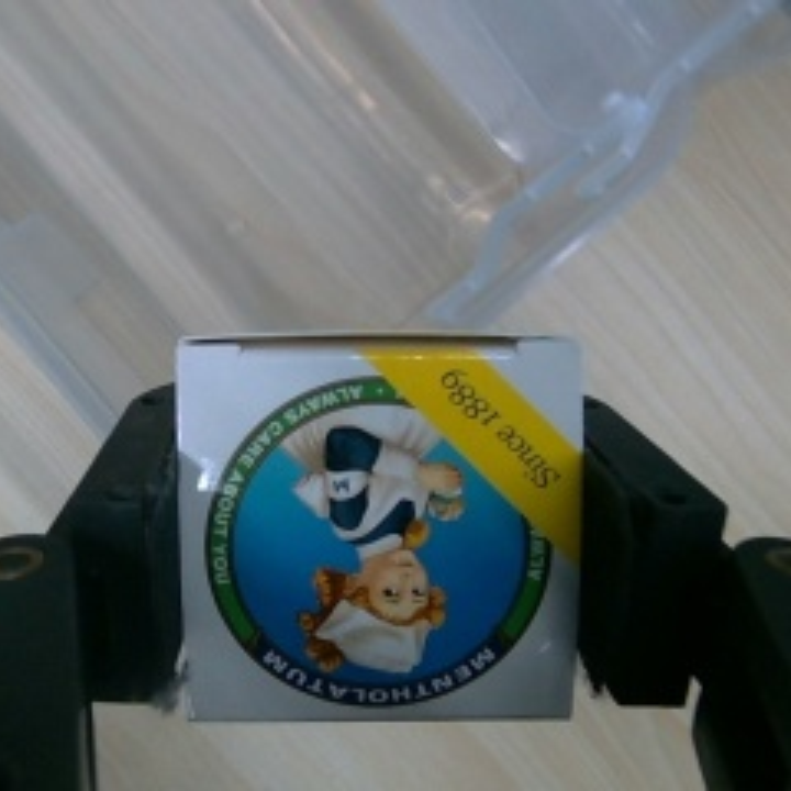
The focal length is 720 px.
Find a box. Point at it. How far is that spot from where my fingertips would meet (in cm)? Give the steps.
Where the fingertips would meet: at (358, 436), depth ≈ 11.2 cm
Box: at (377, 449), depth ≈ 8.2 cm
Ahead = object depth - fingertip depth = 8.2 - 11.2 = -3.0 cm
Right of the fingertips ≈ 0.0 cm
Down from the fingertips ≈ 0.0 cm
Total distance = sqrt(ahead^2 + right^2 + down^2) = sqrt((-3.0)^2 + 0.0^2 + 0.0^2) = 3.0 cm
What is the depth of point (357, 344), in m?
0.083
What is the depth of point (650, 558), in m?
0.071
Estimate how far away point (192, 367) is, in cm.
8.3
